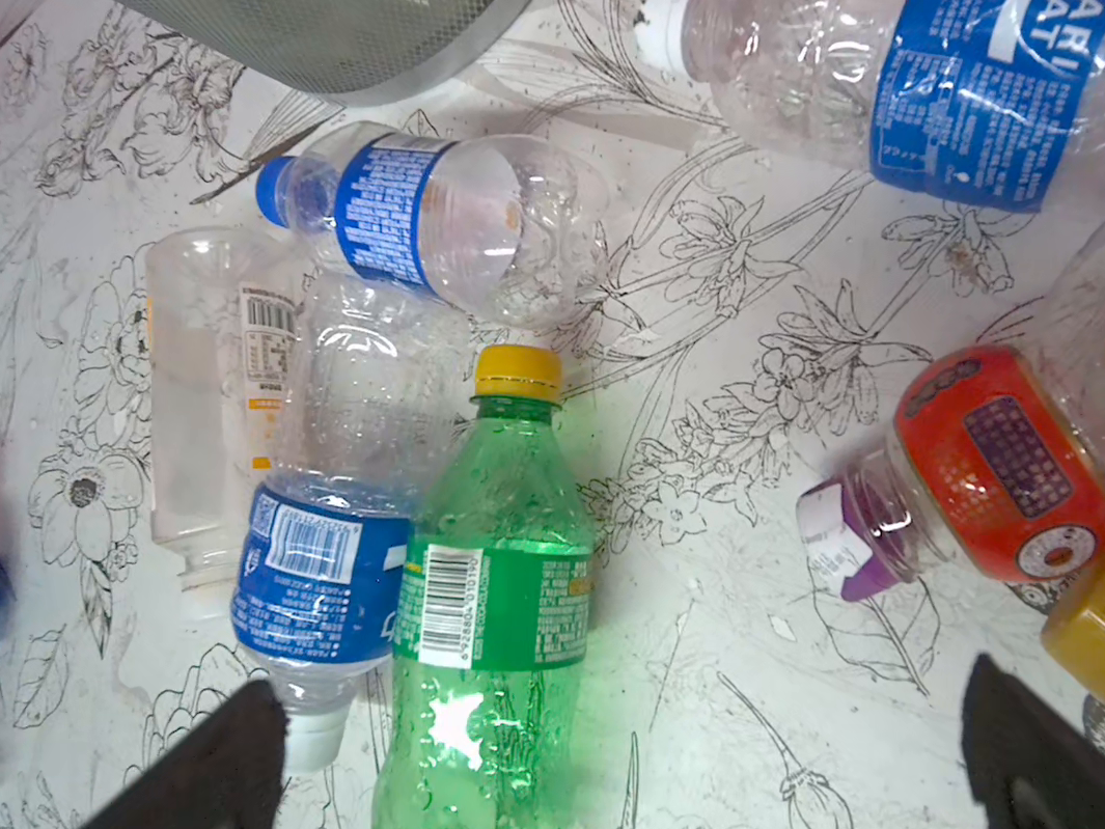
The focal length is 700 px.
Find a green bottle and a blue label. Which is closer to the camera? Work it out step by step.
Green bottle: pixel (471, 809), depth ≈ 19.9 cm
Blue label: pixel (1011, 9), depth ≈ 16.8 cm
Comparison: 16.8 < 19.9
Answer: blue label
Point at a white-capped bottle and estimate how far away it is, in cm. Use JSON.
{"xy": [1004, 70], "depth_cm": 17.0}
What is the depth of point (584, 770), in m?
0.24
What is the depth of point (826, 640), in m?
0.22
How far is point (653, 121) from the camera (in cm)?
27.6
